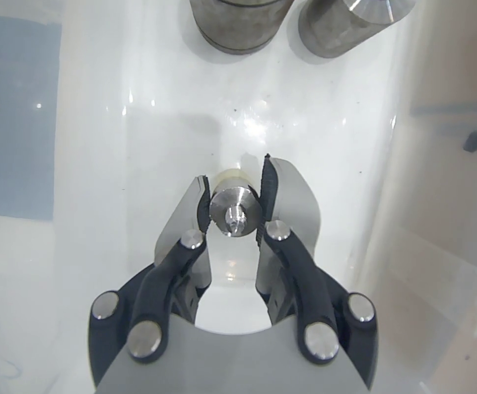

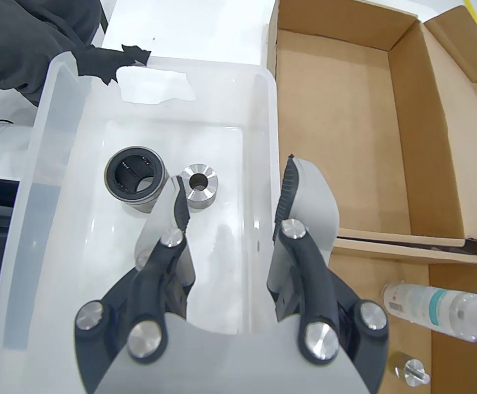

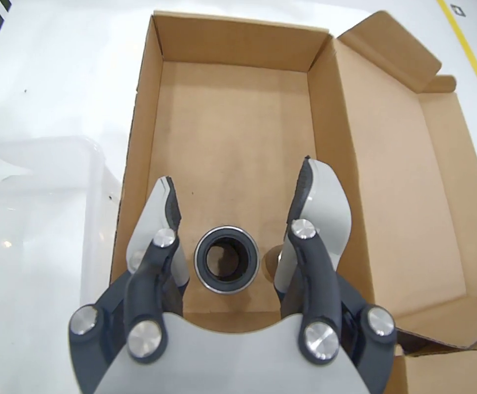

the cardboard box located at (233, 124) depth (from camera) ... 0.292 m
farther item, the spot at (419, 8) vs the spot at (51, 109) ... the spot at (419, 8)
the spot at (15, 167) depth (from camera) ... 0.193 m
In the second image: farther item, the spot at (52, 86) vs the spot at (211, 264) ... the spot at (211, 264)
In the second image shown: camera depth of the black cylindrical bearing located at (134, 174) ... 0.243 m
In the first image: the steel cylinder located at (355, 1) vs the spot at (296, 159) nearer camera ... the steel cylinder located at (355, 1)
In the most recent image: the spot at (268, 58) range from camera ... 0.301 m
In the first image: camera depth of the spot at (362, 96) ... 0.143 m
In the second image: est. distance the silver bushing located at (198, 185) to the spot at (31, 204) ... 0.134 m
